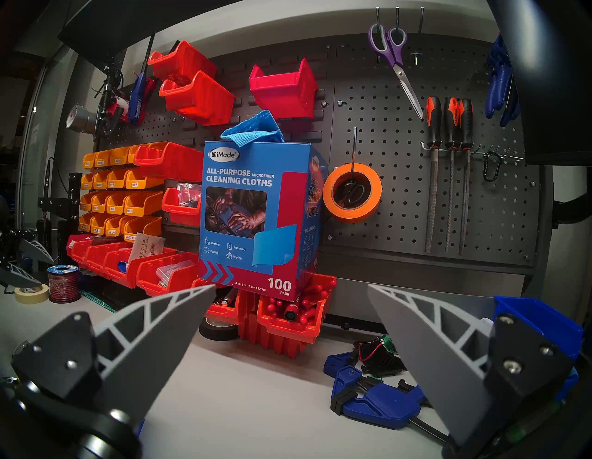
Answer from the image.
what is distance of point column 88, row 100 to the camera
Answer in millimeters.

Approximately 1000 millimeters

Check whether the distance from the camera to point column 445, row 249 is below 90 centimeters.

Yes

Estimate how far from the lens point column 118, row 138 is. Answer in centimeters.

Approximately 73.2 centimeters

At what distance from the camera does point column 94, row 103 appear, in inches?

Approximately 38.5 inches

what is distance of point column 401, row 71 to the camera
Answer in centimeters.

Approximately 36.6 centimeters

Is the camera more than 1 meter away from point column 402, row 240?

No

